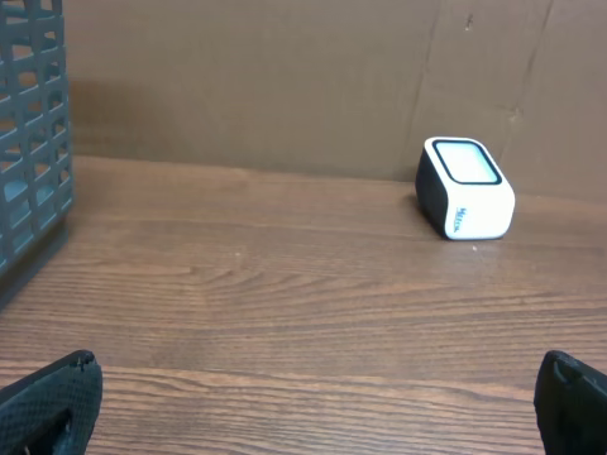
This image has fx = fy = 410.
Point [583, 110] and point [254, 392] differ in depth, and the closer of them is point [254, 392].
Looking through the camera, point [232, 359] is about 308 millimetres away.
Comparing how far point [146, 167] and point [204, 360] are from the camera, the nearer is point [204, 360].
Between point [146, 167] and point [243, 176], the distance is 140 millimetres.
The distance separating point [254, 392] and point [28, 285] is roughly 228 millimetres.
